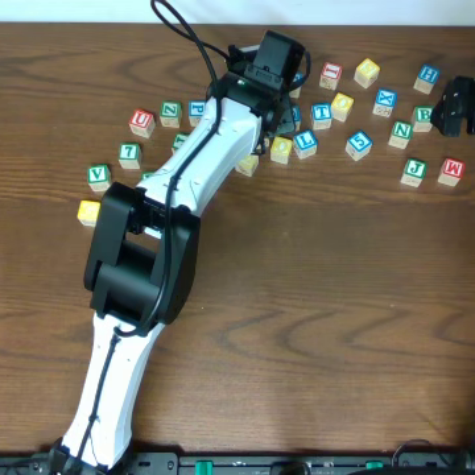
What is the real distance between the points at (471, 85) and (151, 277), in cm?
42.5
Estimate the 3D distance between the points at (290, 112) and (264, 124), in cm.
17.4
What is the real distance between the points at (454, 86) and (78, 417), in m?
0.56
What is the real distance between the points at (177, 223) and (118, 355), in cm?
16.2
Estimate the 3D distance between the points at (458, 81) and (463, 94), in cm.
1.6
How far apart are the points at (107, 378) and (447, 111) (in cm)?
47.7
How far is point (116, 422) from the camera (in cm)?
64.8
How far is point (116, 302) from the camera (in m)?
0.58
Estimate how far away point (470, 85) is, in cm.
69.4
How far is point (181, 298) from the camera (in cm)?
60.0
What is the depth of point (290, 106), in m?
0.86
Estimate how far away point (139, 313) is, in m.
0.57
